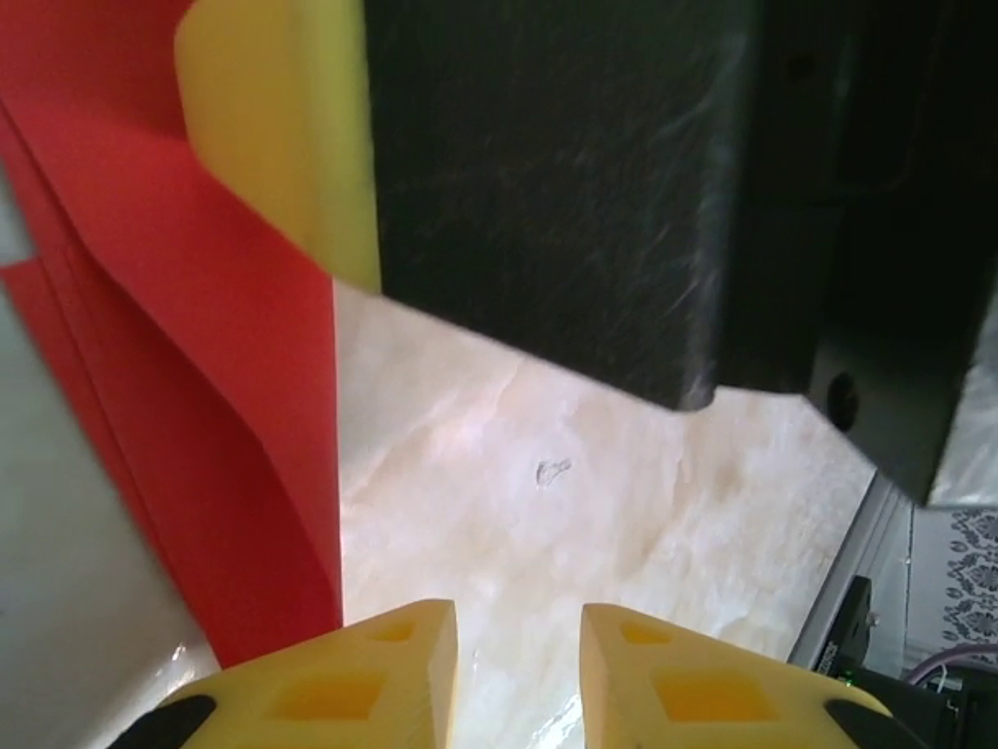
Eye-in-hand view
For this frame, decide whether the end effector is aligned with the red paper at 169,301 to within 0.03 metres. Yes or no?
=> no
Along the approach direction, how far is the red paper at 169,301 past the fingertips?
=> Approximately 1.3 centimetres.
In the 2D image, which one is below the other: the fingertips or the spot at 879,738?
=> The spot at 879,738.
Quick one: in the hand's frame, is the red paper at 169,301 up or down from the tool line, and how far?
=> Up by 4.6 centimetres.
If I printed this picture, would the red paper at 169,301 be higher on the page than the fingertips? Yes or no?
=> Yes.
